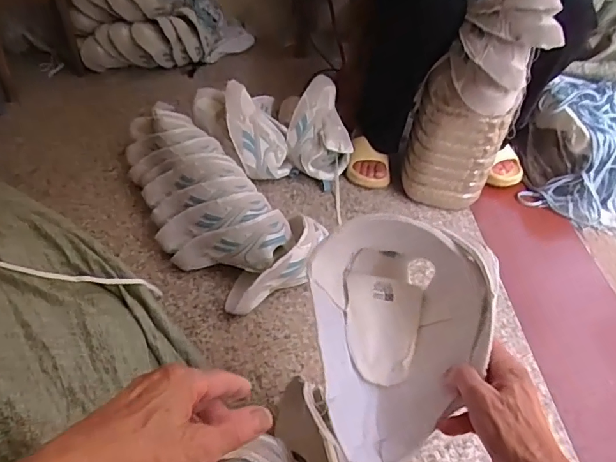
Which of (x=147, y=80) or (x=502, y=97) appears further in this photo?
(x=147, y=80)

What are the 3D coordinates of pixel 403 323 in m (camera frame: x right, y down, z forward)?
(0.100, 0.097, 0.480)

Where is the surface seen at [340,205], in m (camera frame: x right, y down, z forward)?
(0.073, -0.058, 1.036)

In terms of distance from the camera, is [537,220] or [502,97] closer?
[502,97]

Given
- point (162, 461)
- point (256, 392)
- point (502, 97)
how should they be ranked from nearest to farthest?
point (162, 461)
point (256, 392)
point (502, 97)

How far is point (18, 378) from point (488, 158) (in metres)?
0.862

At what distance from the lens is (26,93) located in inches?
51.27

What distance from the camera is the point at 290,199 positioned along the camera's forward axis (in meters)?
1.040

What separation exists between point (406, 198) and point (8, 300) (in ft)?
2.643

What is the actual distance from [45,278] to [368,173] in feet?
2.390

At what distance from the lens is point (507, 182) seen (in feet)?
3.562

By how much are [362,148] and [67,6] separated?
3.099 feet

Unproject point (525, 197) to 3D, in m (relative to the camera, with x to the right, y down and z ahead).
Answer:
(0.507, -0.078, 1.071)

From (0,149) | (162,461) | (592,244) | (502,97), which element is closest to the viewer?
(162,461)

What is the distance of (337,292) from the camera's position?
0.490m

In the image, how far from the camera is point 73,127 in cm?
119.9

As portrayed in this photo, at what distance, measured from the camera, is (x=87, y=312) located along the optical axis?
0.517 m

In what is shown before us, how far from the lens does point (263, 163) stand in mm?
1006

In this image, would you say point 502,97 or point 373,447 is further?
point 502,97

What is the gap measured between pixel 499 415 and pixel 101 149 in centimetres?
108.8

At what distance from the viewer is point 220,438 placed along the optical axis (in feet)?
0.904

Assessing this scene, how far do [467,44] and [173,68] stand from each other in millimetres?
965

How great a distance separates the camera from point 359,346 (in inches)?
17.76
